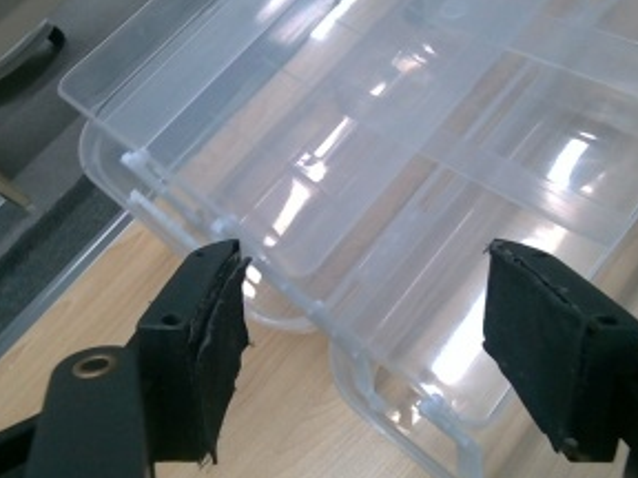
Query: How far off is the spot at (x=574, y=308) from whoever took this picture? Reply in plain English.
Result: 73 mm.
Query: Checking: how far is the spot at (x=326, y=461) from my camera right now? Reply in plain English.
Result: Close to 305 mm.
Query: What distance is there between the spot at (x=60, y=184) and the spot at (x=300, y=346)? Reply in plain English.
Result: ~1264 mm
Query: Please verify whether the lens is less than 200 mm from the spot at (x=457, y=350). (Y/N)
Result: N
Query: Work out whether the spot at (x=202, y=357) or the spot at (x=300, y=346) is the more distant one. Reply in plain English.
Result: I think the spot at (x=300, y=346).
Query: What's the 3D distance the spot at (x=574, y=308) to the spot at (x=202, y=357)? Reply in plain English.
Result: Close to 58 mm.
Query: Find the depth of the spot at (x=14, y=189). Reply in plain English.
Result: Looks like 1318 mm.
